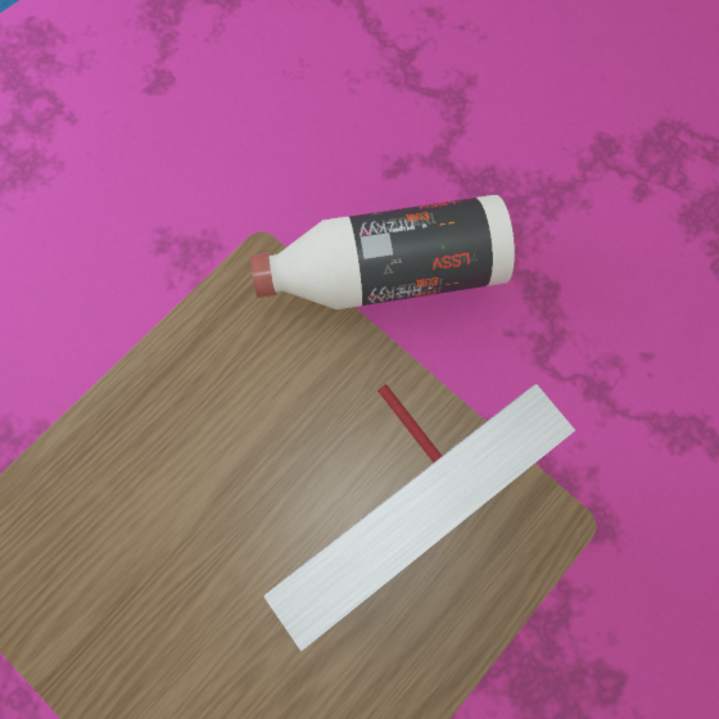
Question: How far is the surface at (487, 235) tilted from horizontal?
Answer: around 15°

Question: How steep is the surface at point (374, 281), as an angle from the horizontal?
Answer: around 52°

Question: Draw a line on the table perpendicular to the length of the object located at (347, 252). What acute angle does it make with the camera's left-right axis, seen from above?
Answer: around 75°

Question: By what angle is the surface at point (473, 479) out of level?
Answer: around 0°

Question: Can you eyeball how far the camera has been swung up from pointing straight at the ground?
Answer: around 15°

